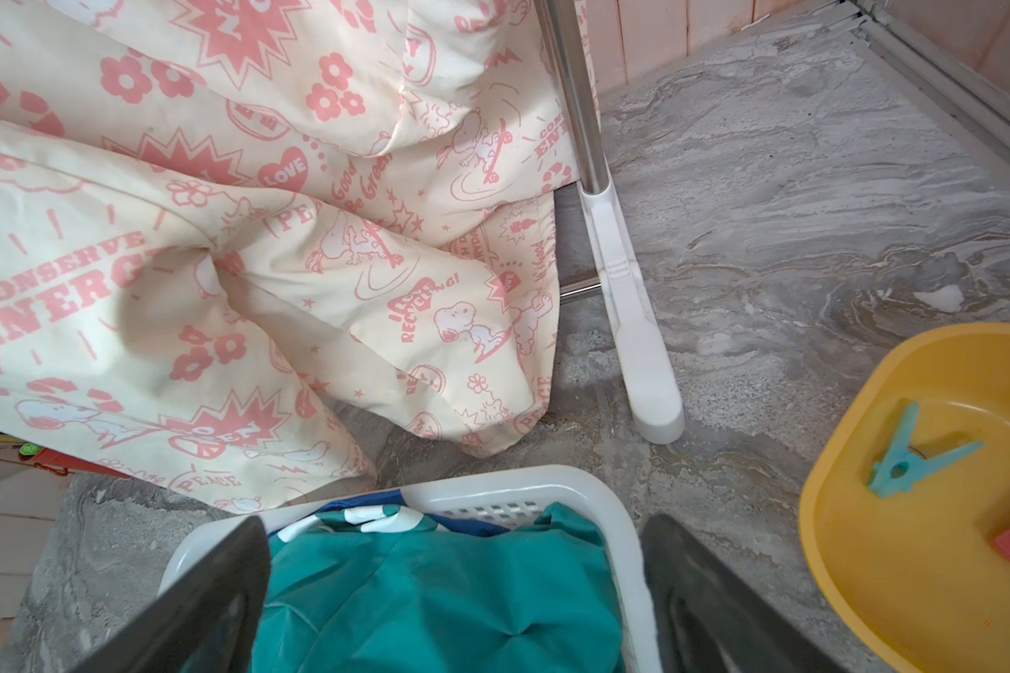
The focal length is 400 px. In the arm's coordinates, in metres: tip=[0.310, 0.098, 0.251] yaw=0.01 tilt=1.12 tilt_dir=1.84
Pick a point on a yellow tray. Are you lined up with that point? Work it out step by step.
Yellow tray: pixel (939, 604)
Where the gripper would land if lowered straight down: (594, 572)
Gap right in the picture ≈ 0.149 m
Gap up in the picture ≈ -0.010 m
Picture right, in the arm's axes = (cos(yaw), sin(yaw)) = (cos(0.01), sin(0.01)) = (1.000, 0.010)
Picture up, in the arm's axes = (-sin(yaw), cos(yaw)) = (-0.010, 1.000)
Move = gap right × picture right + gap up × picture up = 0.149 × (1.000, 0.010) + (-0.010) × (-0.010, 1.000) = (0.149, -0.009) m
New position = tip + move = (0.310, 0.098) + (0.149, -0.009) = (0.459, 0.089) m
Length of the move = √(0.149² + (-0.009)²) = 0.149 m
Lined up (within 0.02 m)? 0.149 ≥ 0.02, so no
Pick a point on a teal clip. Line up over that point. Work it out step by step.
Teal clip: pixel (903, 468)
Where the gripper would land if lowered straight down: (594, 572)
Gap right in the picture ≈ 0.162 m
Gap up in the picture ≈ 0.049 m
Picture right, in the arm's axes = (cos(yaw), sin(yaw)) = (cos(0.01), sin(0.01)) = (1.000, 0.010)
Picture up, in the arm's axes = (-sin(yaw), cos(yaw)) = (-0.010, 1.000)
Move = gap right × picture right + gap up × picture up = 0.162 × (1.000, 0.010) + 0.049 × (-0.010, 1.000) = (0.162, 0.051) m
New position = tip + move = (0.310, 0.098) + (0.162, 0.051) = (0.472, 0.149) m
Length of the move = √(0.162² + 0.051²) = 0.170 m
Lined up before moving (within 0.02 m)? 0.170 ≥ 0.02, so no
